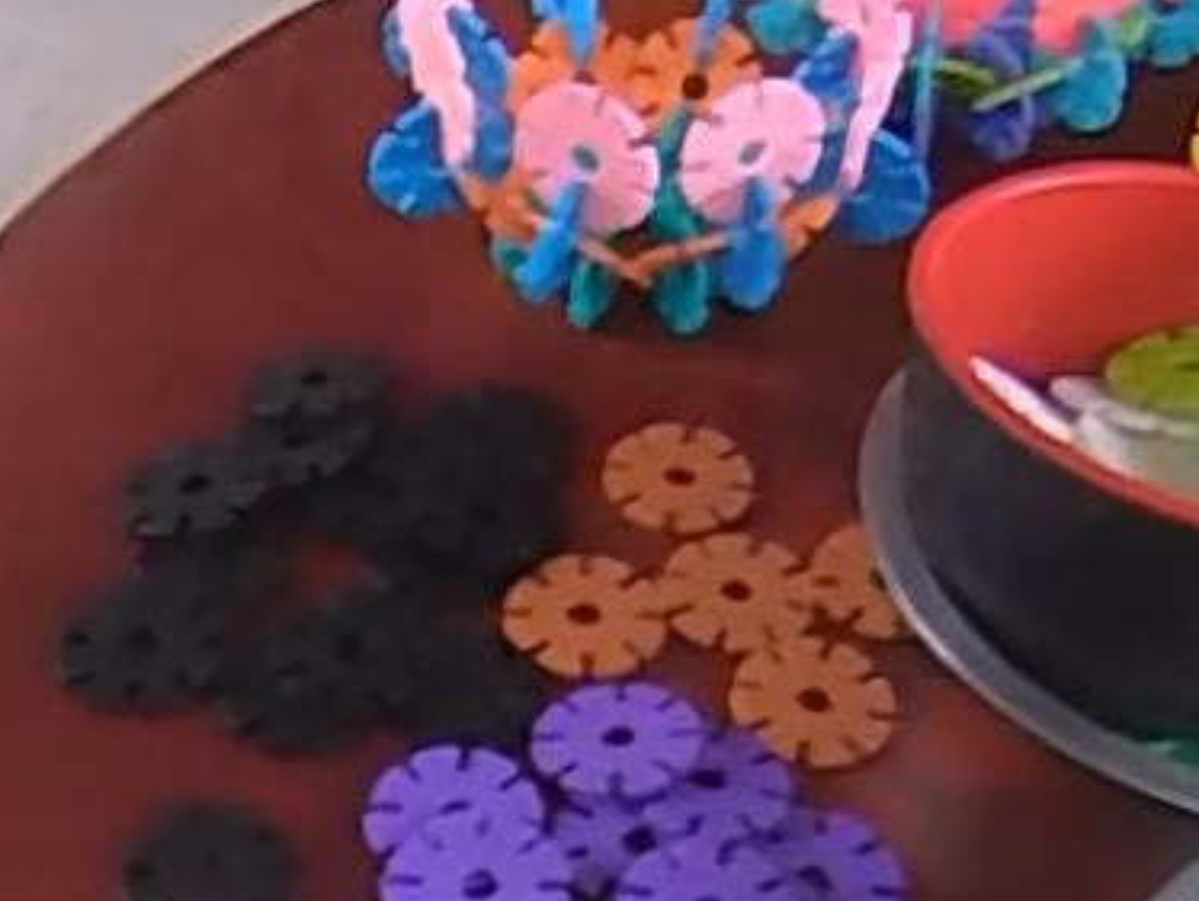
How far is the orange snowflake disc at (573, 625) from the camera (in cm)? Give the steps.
Endpoints: (500, 621), (666, 622)
True size ~ 3.4 cm
Size in pixels = sqrt((666 - 500)**2 + (622 - 621)**2) = 166 px
Focal length ~ 2120 px
Depth = focal length * true size / size in pixels = 2120 * 3.4 / 166 = 43.4 cm
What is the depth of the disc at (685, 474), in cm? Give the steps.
Endpoints: (597, 481), (755, 481)
True size ~ 3.5 cm
Size in pixels = 755 - 597 = 158 px
Depth = focal length * true size / size in pixels = 2120 * 3.5 / 158 = 47.0 cm
